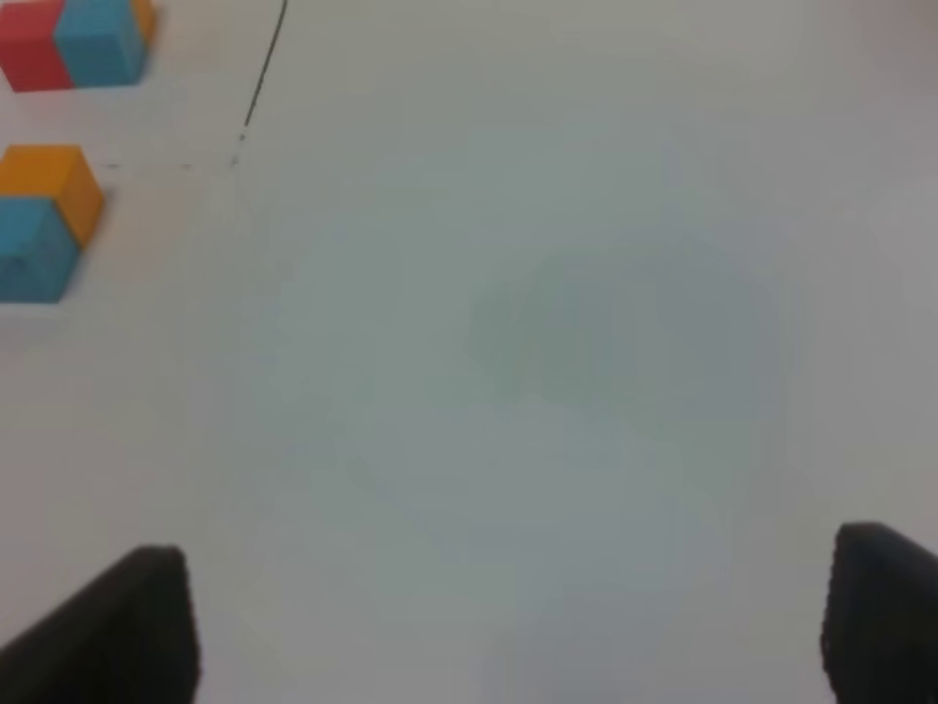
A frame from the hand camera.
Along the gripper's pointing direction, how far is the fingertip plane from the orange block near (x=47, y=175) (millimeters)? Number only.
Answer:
313
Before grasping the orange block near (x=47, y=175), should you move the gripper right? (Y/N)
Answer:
N
